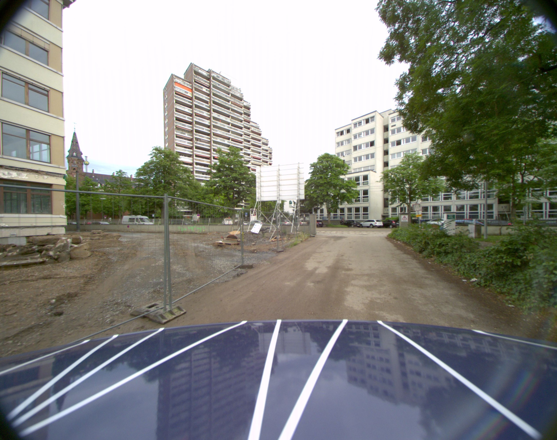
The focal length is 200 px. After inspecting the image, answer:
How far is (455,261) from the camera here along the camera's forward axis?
18.0 feet

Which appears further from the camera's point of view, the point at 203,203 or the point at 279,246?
the point at 203,203

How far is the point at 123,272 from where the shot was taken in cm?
682

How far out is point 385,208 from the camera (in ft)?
153

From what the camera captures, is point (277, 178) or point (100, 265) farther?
point (277, 178)

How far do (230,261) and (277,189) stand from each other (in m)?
11.7

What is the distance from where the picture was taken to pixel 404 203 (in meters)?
35.1

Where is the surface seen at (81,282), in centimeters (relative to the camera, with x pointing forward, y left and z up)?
(546, 554, -169)

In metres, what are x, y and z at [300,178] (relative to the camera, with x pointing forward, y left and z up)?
(18.47, -2.01, 4.14)

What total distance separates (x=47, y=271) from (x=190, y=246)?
22.2 feet

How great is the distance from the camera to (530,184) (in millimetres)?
27754

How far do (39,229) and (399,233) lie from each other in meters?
27.5

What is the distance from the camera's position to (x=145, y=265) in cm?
782

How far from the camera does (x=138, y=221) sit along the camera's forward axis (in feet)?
88.1

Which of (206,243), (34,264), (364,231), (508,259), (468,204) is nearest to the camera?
(508,259)

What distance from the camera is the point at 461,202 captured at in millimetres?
37586

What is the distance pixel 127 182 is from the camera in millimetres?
34065

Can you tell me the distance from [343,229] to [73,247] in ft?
88.7

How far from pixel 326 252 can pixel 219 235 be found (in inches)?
498

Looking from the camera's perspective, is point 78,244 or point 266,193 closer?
point 78,244

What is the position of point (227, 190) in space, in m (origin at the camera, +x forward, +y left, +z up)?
(26.43, 7.04, 4.32)

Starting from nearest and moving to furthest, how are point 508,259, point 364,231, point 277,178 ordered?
point 508,259 < point 277,178 < point 364,231

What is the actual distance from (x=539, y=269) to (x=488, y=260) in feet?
3.89
